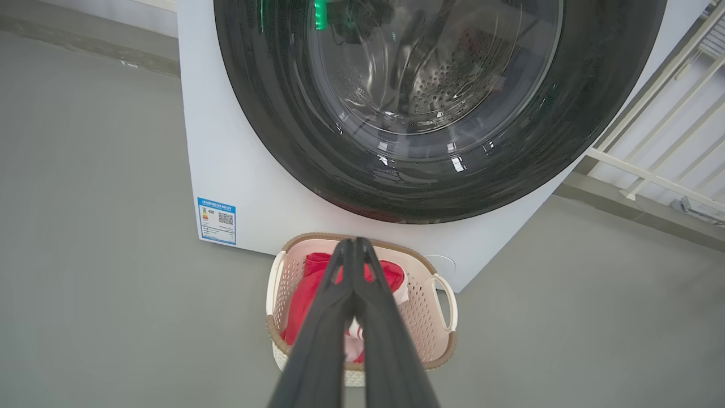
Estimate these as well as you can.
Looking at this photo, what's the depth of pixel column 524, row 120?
348 mm
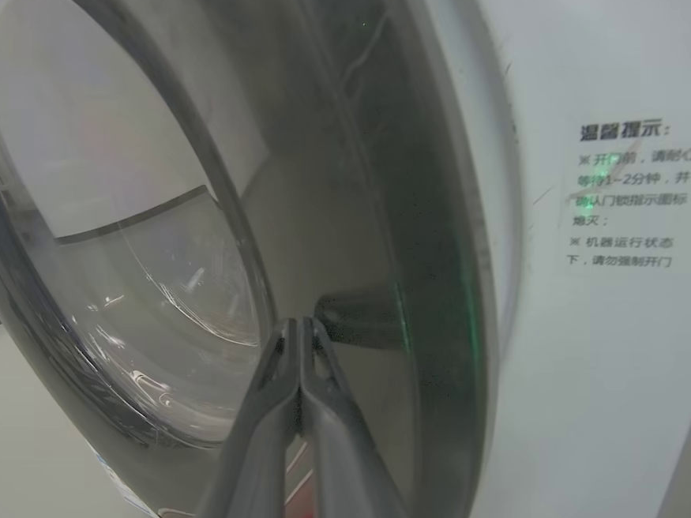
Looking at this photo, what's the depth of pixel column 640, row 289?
121 mm
